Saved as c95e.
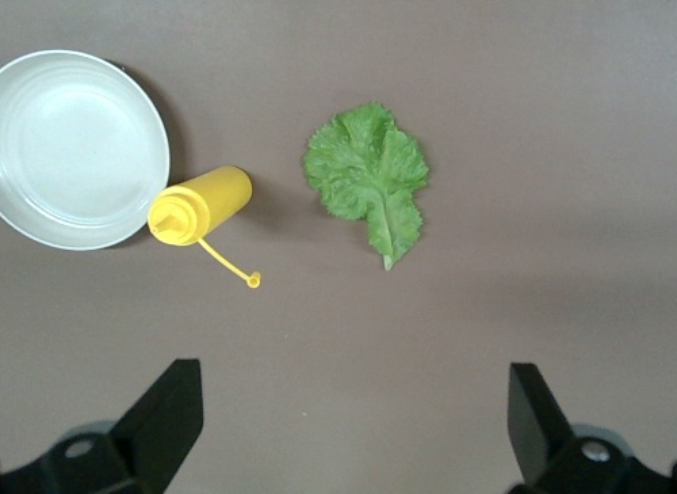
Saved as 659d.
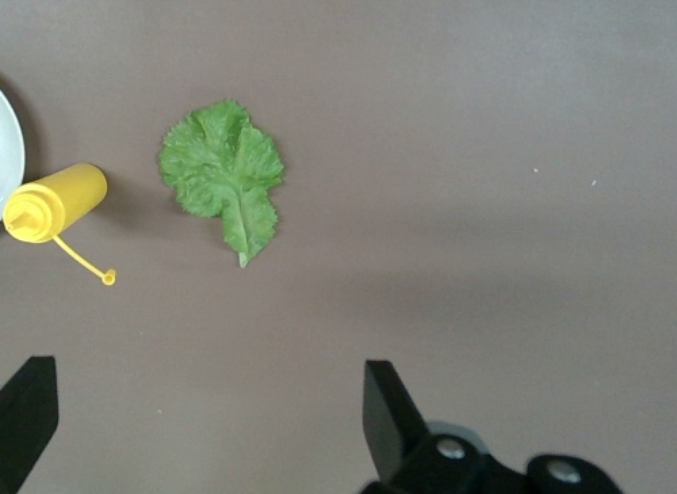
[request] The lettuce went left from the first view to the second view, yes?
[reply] yes
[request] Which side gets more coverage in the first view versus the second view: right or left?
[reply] left
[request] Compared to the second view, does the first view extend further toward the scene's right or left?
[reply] left
